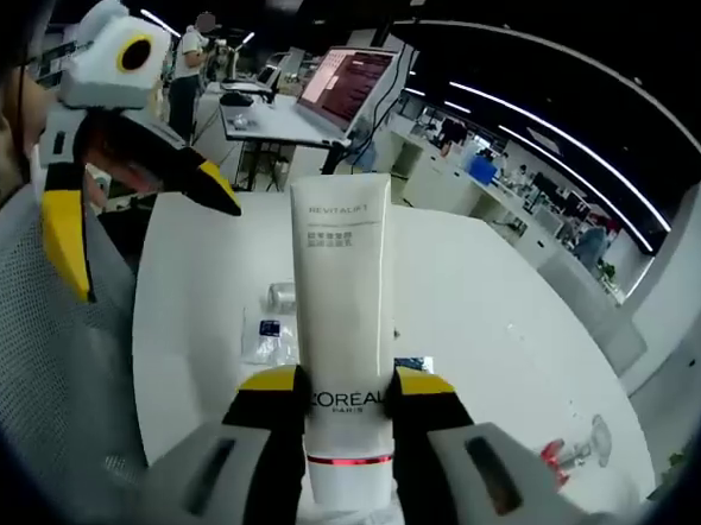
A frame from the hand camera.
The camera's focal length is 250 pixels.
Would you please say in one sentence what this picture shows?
A gripper with yellow-tipped black fingers holds a white L'Oréal Paris Revitalift tube upright above a table, with a large room behind it.
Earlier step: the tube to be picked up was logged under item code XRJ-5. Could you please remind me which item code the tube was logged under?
XRJ-5
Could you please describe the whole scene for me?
In the foreground, a gripper holds a white cosmetic tube over a pale table with a few small items on it, including a clear packet and a red and clear object. Another gripper with yellow-tipped fingers is at the upper left. Behind them is a large office or lab-like room with a screen, a standing person, cluttered counters and bright strip lights on a dark ceiling.
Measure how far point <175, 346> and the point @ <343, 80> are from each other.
roughly 62.7 cm
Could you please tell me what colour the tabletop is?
White
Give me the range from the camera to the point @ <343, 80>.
It's roughly 49.1 cm from the lens.
